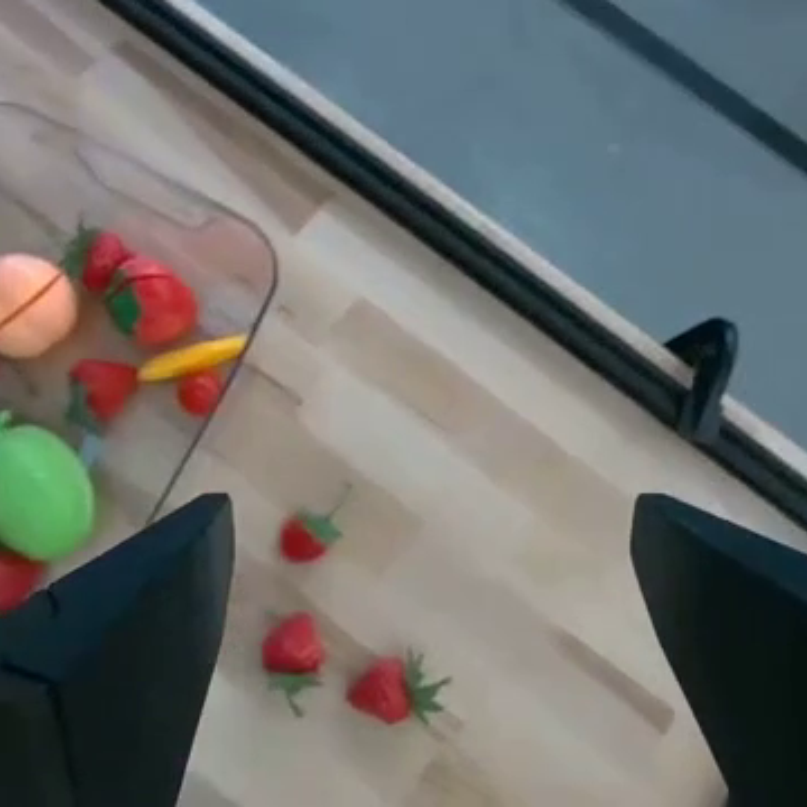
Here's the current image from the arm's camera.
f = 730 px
Query: How should the gripper move sideways to line up with the green fruit seen at (32, 478): to the left or to the right?
Result: left
Query: To reach the leafy strawberry seen at (391, 693), does the green fruit seen at (32, 478) need to go left or right, judging by the image?
Result: right
Query: To get the green fruit seen at (32, 478) to the leafy strawberry seen at (391, 693), which way does it have to go in the frame: down or up?
Result: down
Query: Can you tell me whether moving the gripper 11 centimetres forward would bring its fingertips beyond the leafy strawberry seen at (391, 693)? (Y/N)
Result: N.
